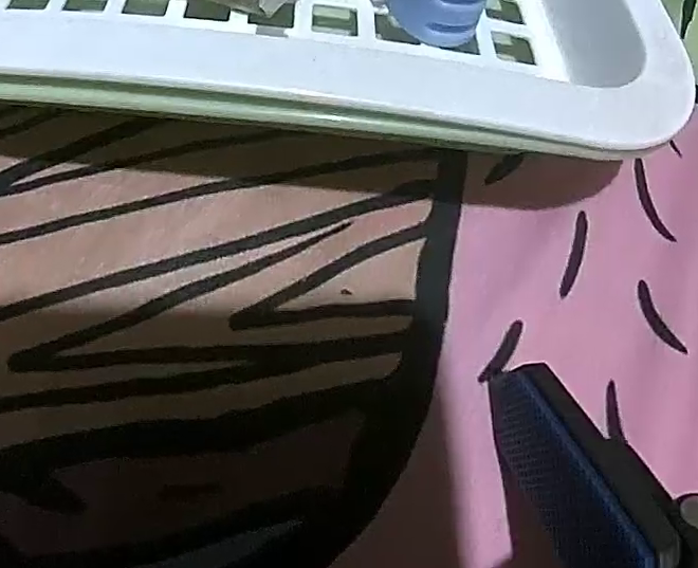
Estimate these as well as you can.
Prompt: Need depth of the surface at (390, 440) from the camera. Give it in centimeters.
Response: 11.6 cm from the camera.

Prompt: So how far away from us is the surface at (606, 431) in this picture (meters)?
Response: The camera is 0.122 m from the surface at (606, 431).

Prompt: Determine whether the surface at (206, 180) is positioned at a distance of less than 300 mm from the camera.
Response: Yes

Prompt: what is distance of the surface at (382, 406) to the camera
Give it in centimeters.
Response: 11.9 cm, roughly.

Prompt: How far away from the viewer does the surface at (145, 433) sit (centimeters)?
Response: 10.9 cm or so.

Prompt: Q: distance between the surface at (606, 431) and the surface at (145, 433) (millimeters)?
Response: About 88 mm, straight-line.

